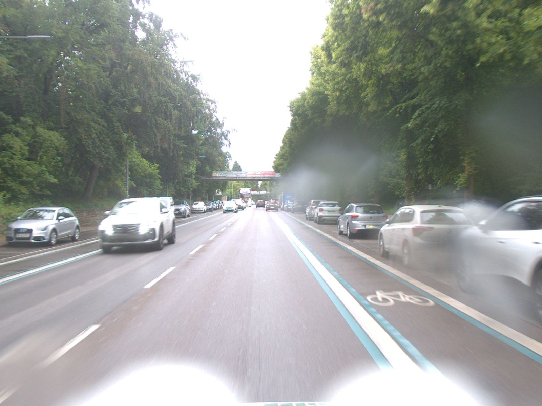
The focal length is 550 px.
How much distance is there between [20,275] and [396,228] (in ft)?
29.6

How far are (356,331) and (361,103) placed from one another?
23.2 metres

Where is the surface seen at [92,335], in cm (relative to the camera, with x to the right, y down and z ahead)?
(-199, 142, 616)

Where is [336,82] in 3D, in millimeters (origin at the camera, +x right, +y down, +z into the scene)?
(3247, -5687, 26913)

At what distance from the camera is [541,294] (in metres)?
7.11

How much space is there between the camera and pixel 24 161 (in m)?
33.1

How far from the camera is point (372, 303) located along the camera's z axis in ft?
26.9

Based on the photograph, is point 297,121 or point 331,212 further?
point 297,121

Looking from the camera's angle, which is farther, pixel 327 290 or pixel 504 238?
pixel 327 290

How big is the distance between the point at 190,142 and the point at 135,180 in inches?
513

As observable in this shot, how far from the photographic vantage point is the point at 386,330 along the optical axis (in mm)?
6520

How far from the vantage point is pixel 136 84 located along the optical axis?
113 feet

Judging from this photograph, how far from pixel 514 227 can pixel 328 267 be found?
523cm

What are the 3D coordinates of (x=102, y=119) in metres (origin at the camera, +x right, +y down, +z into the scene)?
(-10.81, -5.13, 35.20)

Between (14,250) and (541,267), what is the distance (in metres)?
17.4

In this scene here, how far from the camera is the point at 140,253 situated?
16.1m

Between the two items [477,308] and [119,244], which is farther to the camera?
[119,244]

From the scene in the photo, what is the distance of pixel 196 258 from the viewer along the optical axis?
14252mm

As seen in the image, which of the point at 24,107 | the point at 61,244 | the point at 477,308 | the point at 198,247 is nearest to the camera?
the point at 477,308

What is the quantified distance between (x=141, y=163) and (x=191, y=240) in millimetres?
32997

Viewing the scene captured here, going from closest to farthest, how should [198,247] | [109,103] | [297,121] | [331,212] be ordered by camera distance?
[198,247] < [331,212] < [109,103] < [297,121]

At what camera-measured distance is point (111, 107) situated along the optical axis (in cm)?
3858

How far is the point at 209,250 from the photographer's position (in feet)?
53.7
